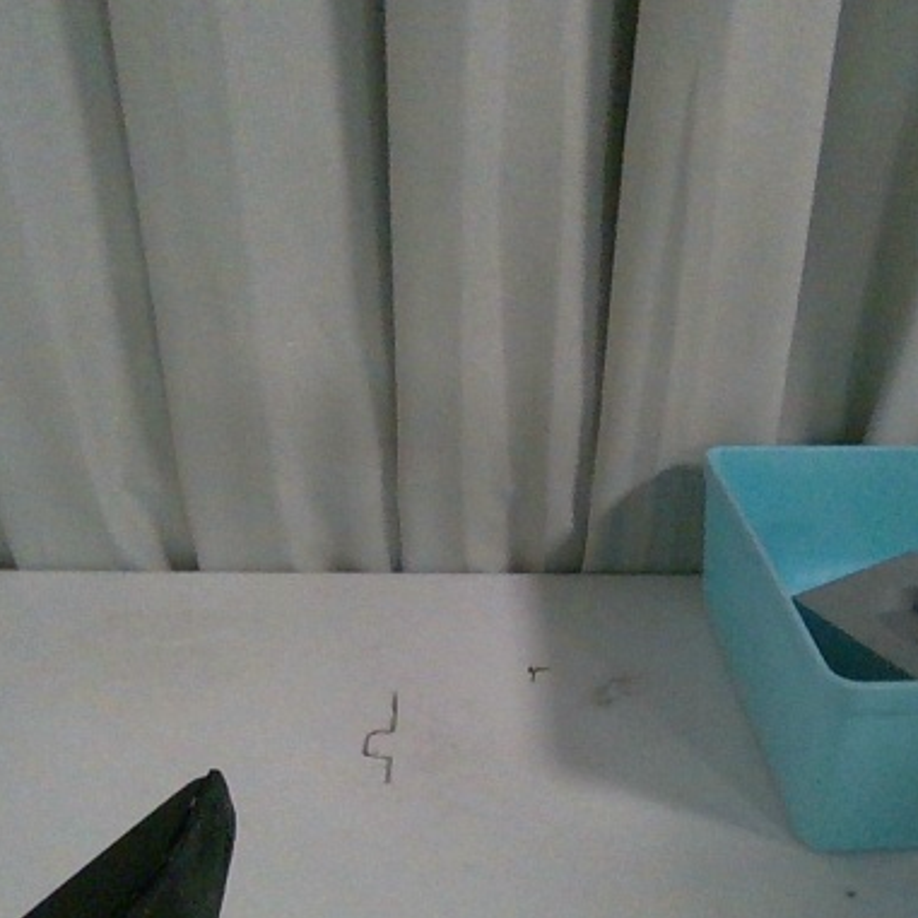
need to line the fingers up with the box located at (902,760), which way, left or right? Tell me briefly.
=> I'm going with right.
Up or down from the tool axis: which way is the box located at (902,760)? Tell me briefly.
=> It's down in the gripper's frame.
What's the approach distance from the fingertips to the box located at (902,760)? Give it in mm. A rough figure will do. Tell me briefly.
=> 234 mm or so.
